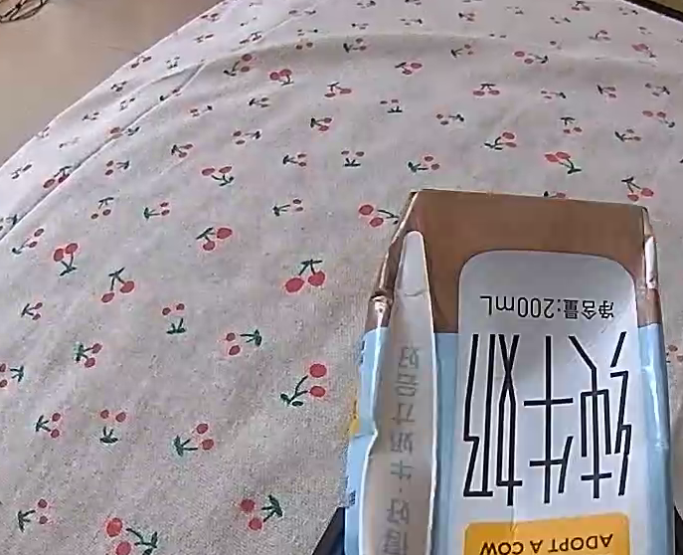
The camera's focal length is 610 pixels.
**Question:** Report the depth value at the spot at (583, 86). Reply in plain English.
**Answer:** Approximately 311 mm.

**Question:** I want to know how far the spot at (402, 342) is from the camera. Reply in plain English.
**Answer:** 111 mm from the camera.

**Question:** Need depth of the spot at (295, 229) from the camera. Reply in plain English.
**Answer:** 246 mm.

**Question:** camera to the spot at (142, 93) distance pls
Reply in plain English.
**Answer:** 341 mm, roughly.

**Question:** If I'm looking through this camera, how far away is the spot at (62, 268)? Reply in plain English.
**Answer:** Estimated at 246 mm.

